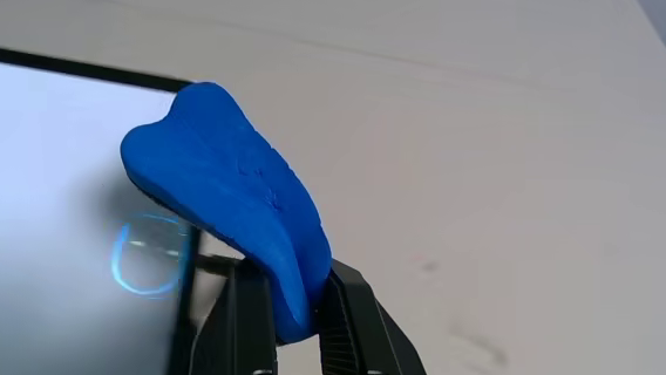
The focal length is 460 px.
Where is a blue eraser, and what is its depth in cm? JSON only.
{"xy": [201, 159], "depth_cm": 11.7}
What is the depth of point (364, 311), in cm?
10.5
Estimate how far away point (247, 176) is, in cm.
11.9
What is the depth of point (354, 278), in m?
0.118
